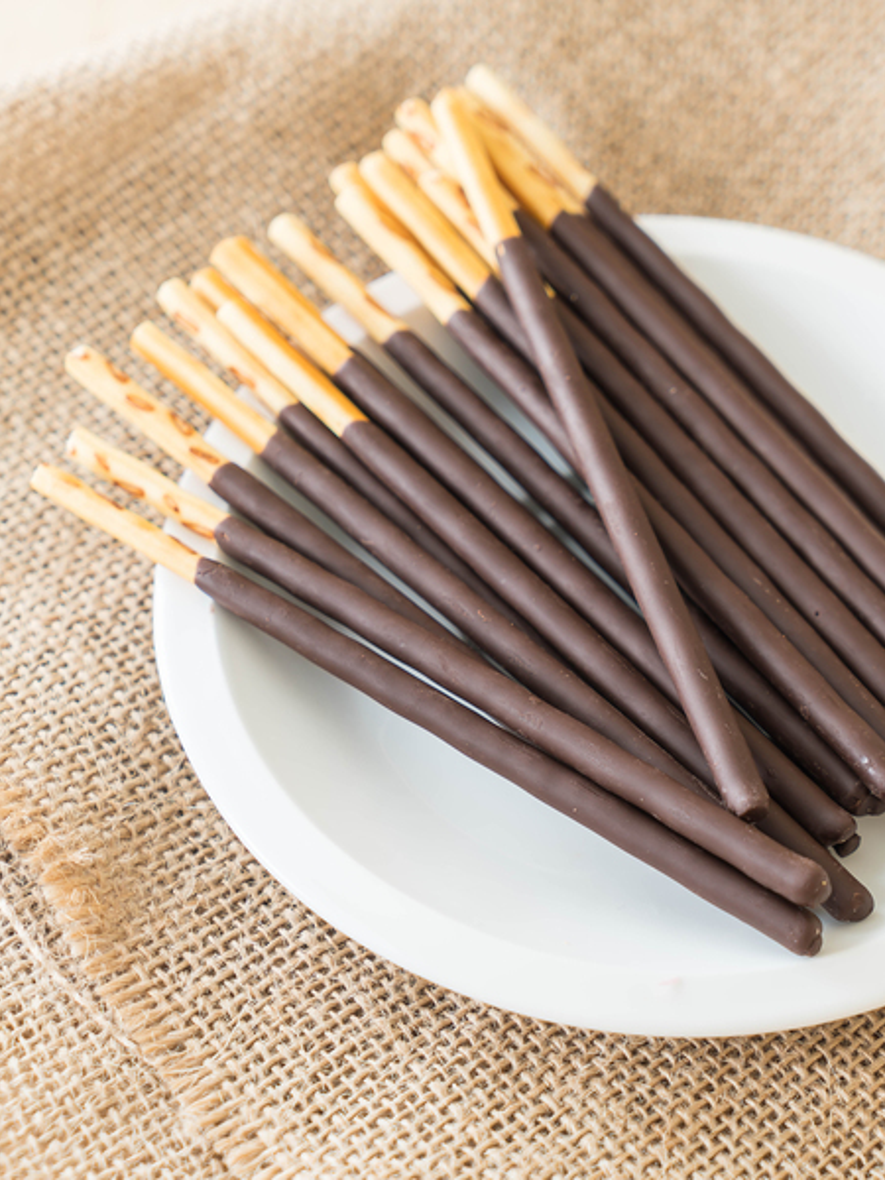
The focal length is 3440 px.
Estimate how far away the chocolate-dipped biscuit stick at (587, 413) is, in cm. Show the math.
Endpoints: (441, 88), (756, 817)
Physical size ~ 12.2 cm
Size in the image = sqrt((756 - 441)**2 + (817 - 88)**2) = 794 px
Distance = focal length * physical size / size in the image = 3440 * 12.2 / 794 = 52.9 cm
